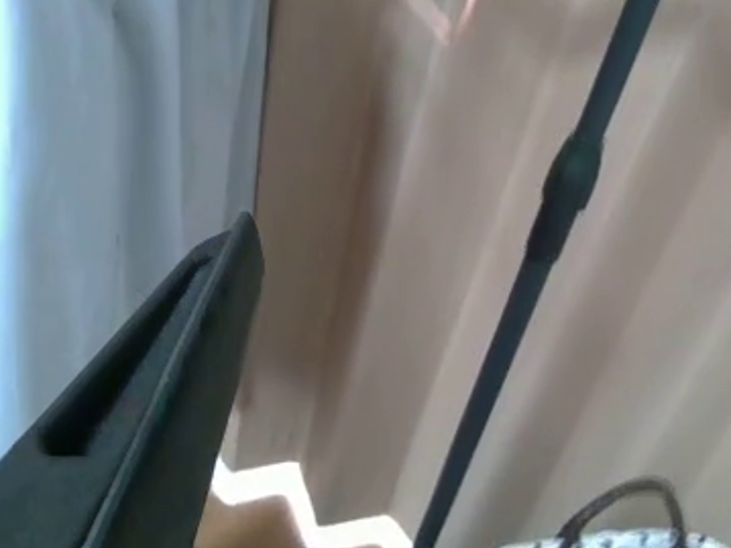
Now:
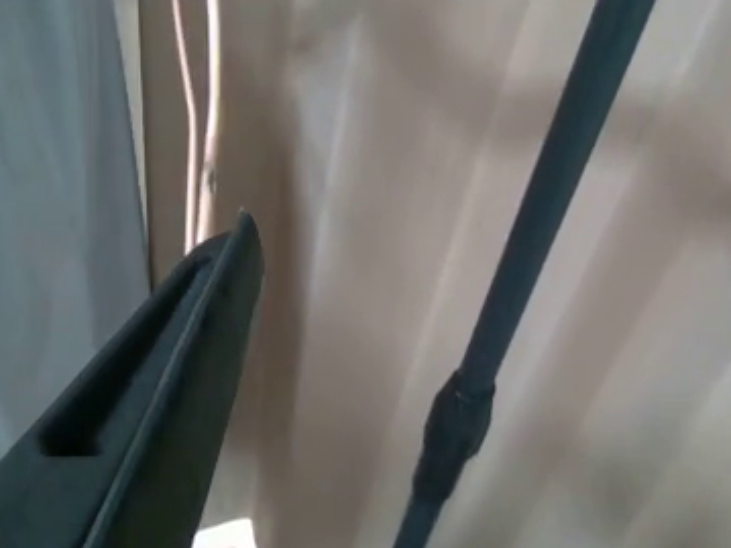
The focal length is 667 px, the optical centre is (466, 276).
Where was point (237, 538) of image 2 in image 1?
[286, 480]
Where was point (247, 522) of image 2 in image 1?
[296, 465]
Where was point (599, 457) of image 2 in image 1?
[645, 357]
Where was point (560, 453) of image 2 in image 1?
[609, 354]
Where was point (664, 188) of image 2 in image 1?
[709, 72]
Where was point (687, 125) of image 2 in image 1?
[728, 12]
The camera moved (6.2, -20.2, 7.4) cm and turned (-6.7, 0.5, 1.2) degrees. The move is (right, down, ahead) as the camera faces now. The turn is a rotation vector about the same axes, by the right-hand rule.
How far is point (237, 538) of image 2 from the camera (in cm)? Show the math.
Same point in image 1: (286, 480)
Lens distortion: small
Corrected for the turn = (286, 480) rotated by (6.7, -0.5, -1.2) degrees = (288, 401)
Disparity in y = 401 - 538 = -137 px
Pixels from centre = 401 - 276 = 125 px
Depth = (focal length * move down - pixels from centre * move ahead) / disparity = (667 * (-20.2) - 125 * 7.4) / (-137) = (-13473.4 - 925) / (-137) = -14398.4 / (-137) = 105.1 cm
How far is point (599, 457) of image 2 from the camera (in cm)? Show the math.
Same point in image 1: (645, 357)
Lens distortion: small
Corrected for the turn = (645, 357) rotated by (6.7, -0.5, -1.2) degrees = (638, 275)
Disparity in y = 275 - 457 = -182 px
Pixels from centre = 275 - 276 = -1 px
Depth = (focal length * move down - pixels from centre * move ahead) / disparity = (667 * (-20.2) - (-1) * 7.4) / (-182) = (-13473.4 - (-7.4)) / (-182) = -13466 / (-182) = 74.0 cm
